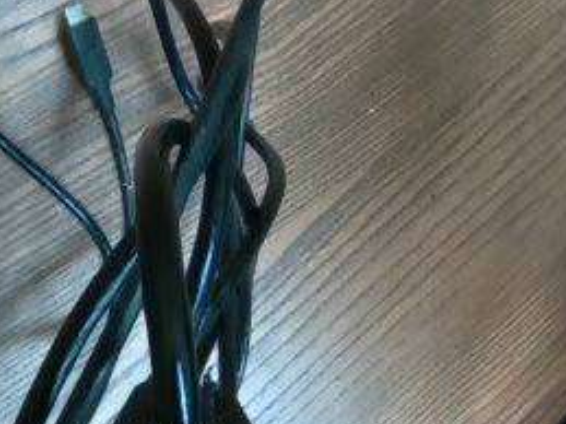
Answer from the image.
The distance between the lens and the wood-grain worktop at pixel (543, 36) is 36.4 cm.
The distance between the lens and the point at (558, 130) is 38.2 cm.
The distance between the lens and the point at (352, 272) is 34.0 cm.
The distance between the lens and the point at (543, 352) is 41.3 cm.
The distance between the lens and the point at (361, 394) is 35.8 cm.
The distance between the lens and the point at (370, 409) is 36.3 cm.
